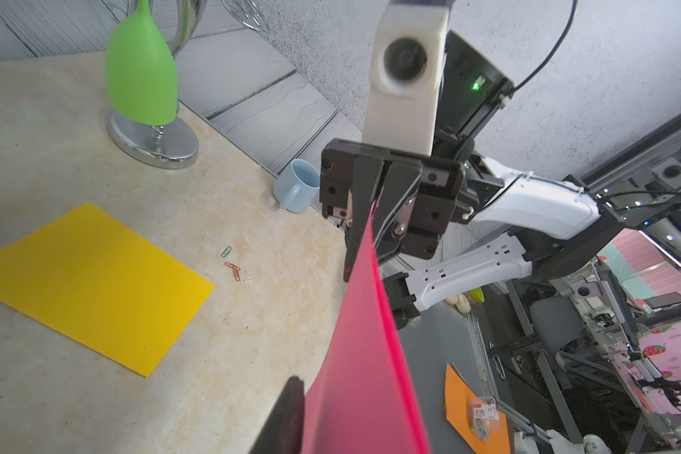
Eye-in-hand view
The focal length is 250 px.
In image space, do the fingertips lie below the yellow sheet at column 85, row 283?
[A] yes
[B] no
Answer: A
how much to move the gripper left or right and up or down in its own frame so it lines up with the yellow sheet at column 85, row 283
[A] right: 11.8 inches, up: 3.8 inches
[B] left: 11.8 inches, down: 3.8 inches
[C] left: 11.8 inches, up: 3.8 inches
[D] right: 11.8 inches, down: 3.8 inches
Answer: B
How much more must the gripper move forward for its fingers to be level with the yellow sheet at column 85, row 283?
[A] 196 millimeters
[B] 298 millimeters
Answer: A
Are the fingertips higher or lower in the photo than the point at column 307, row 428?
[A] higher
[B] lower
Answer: A
